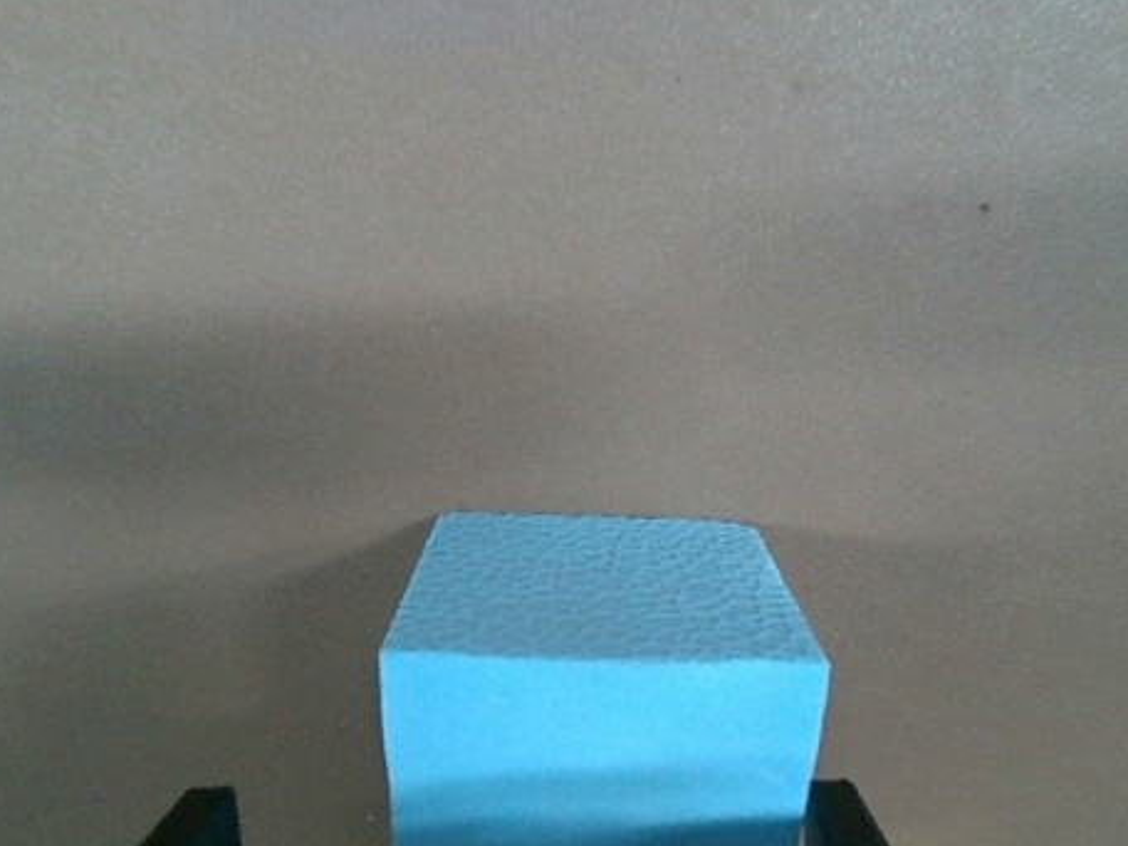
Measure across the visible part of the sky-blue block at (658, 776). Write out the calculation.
True size: about 5.5 cm
Endpoints: (388, 769), (806, 781)
Size in pixels = sqrt((806 - 388)^2 + (781 - 769)^2) = 418 px
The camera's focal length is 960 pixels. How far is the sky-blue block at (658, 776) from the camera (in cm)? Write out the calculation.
Distance = focal length * true size / size in pixels = 960 * 5.5 / 418 = 12.6 cm
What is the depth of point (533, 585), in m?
0.145
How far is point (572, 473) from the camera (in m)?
0.176
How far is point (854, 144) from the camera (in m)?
0.162
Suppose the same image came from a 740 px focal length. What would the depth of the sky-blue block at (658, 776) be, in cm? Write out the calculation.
Distance = focal length * true size / size in pixels = 740 * 5.5 / 418 = 9.7 cm
